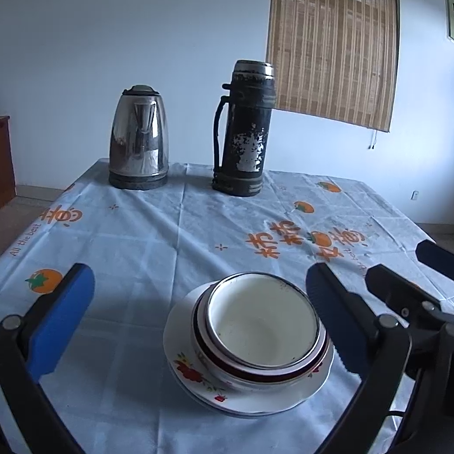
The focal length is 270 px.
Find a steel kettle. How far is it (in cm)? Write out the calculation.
Position in the image: (139, 127)
Endpoints: (138, 189), (141, 85)
Apparent span = √((141 - 138)² + (189 - 85)²) = 104 px
True span ≈ 25.3 cm
Distance = focal length · true span / apparent span = 270 · 25.3 / 104 = 65.7 cm
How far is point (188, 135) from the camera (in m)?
1.905
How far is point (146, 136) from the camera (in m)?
0.616
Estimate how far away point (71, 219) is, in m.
0.482
